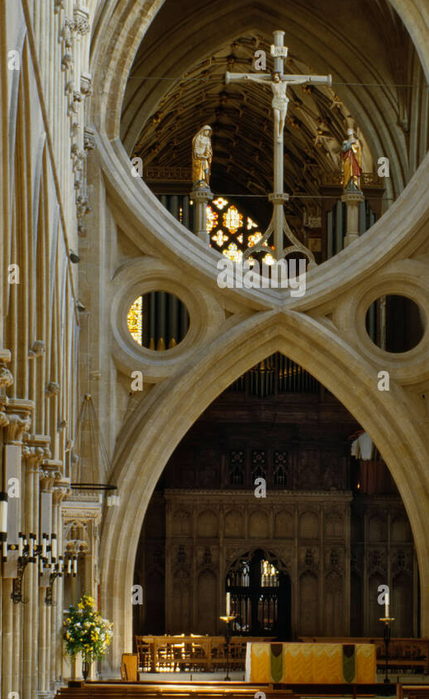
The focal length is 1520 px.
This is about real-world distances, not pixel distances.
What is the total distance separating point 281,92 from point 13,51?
1735 cm

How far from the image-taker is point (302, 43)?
35.8 metres

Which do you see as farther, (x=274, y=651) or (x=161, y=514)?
(x=161, y=514)

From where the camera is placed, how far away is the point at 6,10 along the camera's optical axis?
487 inches

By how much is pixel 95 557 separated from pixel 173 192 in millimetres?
12754

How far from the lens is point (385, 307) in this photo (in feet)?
117

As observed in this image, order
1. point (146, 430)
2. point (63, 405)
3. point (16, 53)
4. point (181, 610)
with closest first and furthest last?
point (16, 53) < point (63, 405) < point (146, 430) < point (181, 610)

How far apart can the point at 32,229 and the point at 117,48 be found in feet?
48.4

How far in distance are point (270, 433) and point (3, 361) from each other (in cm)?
2672

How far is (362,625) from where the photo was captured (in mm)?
37891

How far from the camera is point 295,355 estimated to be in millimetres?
30820

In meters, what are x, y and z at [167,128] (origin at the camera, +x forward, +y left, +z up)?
(44.27, 1.38, 6.42)

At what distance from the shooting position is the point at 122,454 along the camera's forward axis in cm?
2992

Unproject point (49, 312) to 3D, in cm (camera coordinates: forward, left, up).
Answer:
(1991, 214, 48)

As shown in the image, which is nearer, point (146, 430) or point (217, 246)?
point (146, 430)

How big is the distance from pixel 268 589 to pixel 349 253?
11139 millimetres

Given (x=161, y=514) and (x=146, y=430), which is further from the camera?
(x=161, y=514)

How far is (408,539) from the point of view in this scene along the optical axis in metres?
38.4

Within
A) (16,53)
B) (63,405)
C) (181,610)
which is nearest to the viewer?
(16,53)

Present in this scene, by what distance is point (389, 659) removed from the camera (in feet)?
96.8

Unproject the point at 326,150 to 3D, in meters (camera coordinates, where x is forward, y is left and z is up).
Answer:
(41.71, -3.08, 5.48)

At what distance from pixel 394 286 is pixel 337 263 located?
49.4 inches

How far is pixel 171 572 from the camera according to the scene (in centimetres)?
3716
